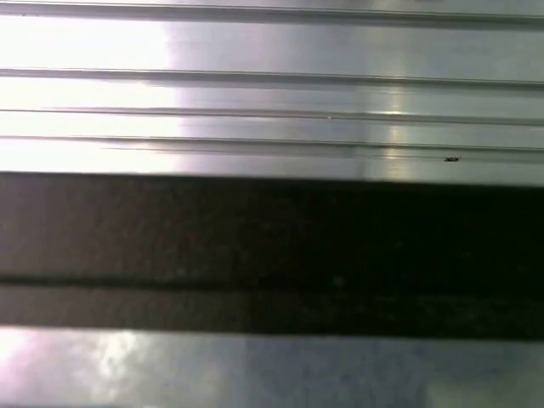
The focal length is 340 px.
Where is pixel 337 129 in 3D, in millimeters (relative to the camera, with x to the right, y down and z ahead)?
(41, -47, 205)

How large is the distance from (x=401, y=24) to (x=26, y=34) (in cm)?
22.6

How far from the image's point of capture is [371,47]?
202mm

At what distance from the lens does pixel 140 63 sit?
0.663 ft

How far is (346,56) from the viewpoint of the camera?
202 mm

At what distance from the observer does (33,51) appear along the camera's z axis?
0.20m

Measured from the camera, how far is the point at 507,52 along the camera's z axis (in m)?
0.20

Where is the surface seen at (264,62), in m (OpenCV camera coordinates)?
(-0.003, -0.087, 0.202)

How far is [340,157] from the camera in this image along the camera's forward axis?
20.4cm

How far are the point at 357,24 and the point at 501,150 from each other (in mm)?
117

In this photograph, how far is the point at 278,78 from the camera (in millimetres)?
204

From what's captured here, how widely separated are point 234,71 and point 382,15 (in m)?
0.10

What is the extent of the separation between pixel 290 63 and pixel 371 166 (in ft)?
0.26

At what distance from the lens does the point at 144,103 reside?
8.08 inches

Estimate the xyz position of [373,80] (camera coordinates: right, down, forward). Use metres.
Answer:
(0.063, -0.077, 0.203)

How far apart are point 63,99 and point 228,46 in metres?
0.11

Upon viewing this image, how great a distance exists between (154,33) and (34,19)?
0.239ft

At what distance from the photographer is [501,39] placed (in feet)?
0.66
